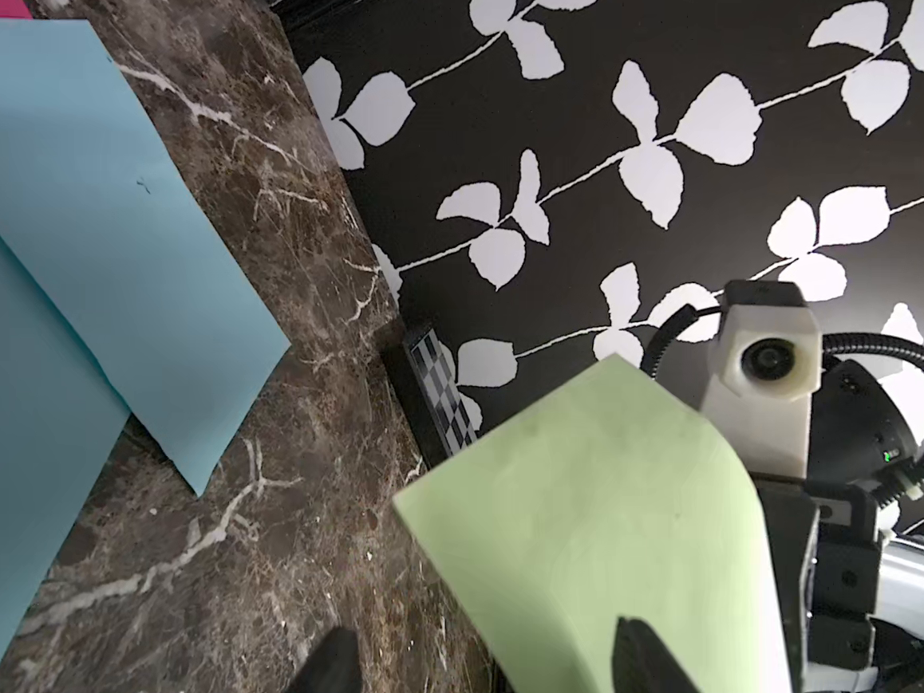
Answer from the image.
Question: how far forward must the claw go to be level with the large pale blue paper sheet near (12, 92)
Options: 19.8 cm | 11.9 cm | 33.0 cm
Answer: 19.8 cm

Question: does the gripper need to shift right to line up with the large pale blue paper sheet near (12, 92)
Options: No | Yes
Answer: No

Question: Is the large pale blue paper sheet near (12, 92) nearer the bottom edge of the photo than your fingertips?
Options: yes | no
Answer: no

